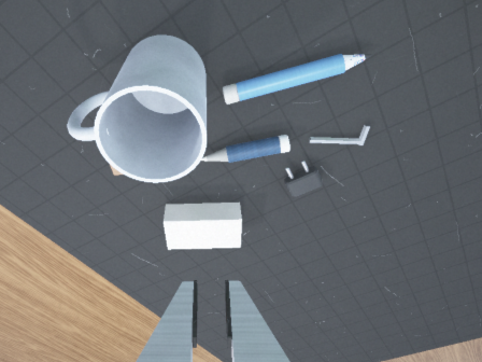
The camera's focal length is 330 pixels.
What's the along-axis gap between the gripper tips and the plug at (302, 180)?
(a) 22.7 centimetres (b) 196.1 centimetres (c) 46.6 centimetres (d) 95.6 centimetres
(a) 22.7 centimetres
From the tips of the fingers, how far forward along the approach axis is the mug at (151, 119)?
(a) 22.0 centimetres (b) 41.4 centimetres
(a) 22.0 centimetres
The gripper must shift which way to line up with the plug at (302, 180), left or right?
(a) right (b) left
(a) right
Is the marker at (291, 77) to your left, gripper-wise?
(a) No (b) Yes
(a) No
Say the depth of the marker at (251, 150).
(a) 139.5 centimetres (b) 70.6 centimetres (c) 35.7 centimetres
(c) 35.7 centimetres
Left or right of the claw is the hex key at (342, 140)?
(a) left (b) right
(b) right
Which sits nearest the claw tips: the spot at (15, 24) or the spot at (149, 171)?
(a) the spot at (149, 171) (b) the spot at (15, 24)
(a) the spot at (149, 171)
